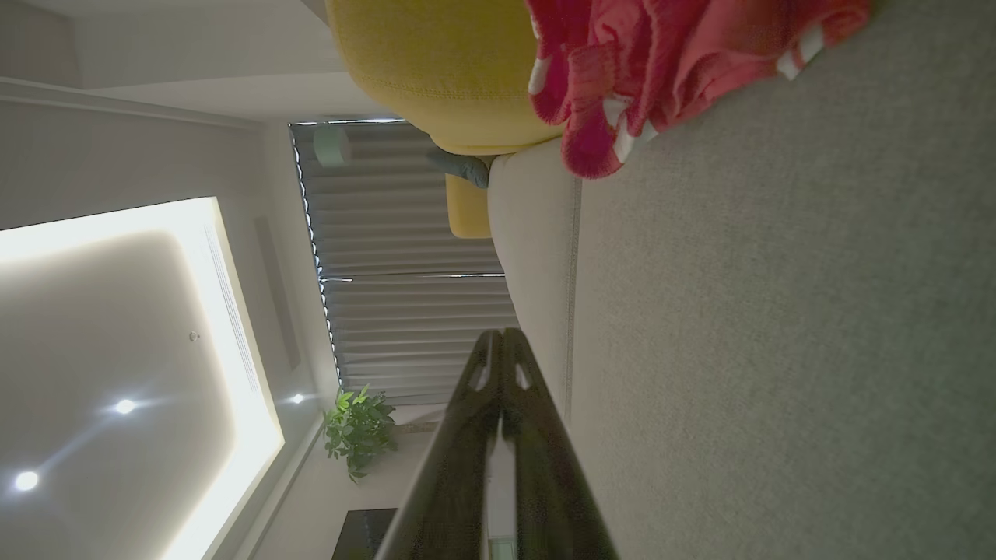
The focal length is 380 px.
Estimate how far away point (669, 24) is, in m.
0.12
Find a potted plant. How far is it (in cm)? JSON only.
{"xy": [357, 428], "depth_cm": 349.5}
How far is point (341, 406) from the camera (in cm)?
364.7
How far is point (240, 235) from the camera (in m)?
3.15
